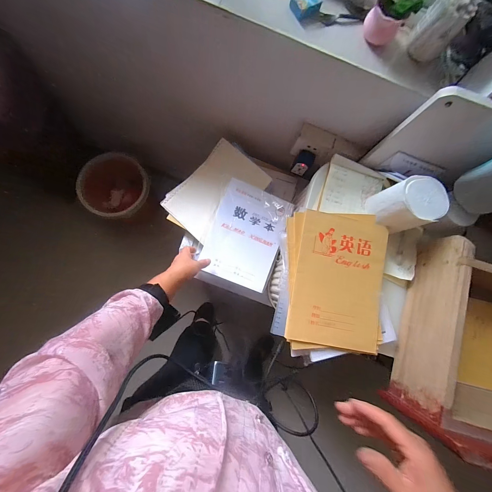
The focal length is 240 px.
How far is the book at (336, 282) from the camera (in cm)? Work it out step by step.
Opposite edges: (338, 214), (338, 349)
Actual span ≈ 27.4 cm
Span in the image = 349 − 214 = 135 px
Depth = focal length × actual span ÷ span in the image = 240 × 27.4 ÷ 135 = 48.7 cm
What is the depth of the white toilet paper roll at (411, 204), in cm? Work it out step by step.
Opposite edges: (376, 222), (445, 187)
Actual span ≈ 15.6 cm
Span in the image = √((445 − 376)² + (222 − 187)²) = 77 px
Depth = focal length × actual span ÷ span in the image = 240 × 15.6 ÷ 77 = 48.6 cm
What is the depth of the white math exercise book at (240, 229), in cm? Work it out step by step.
Opposite edges: (261, 189), (227, 280)
Actual span ≈ 25.6 cm
Span in the image = √((261 − 227)² + (280 − 189)²) = 97 px
Depth = focal length × actual span ÷ span in the image = 240 × 25.6 ÷ 97 = 63.3 cm
